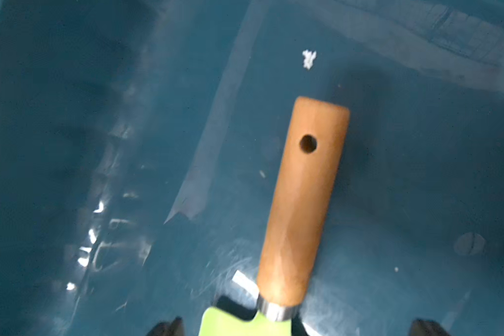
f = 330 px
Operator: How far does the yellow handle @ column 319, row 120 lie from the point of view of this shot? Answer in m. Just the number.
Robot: 0.127
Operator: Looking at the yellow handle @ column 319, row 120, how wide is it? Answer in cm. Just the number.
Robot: 2.2
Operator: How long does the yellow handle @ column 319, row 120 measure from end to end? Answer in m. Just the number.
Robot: 0.080
